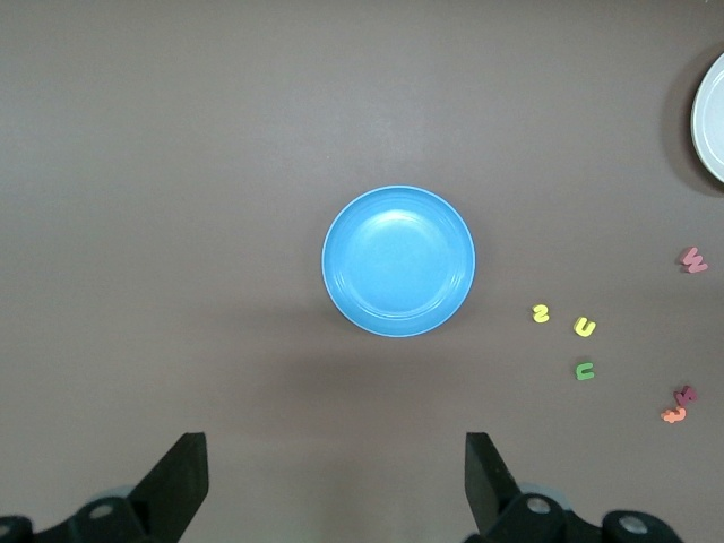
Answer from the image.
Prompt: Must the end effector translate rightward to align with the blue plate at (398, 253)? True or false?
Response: true

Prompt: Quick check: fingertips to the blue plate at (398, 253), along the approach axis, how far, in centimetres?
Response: 42.5 cm

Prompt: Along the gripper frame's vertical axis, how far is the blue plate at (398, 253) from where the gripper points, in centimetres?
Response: up 5.5 cm

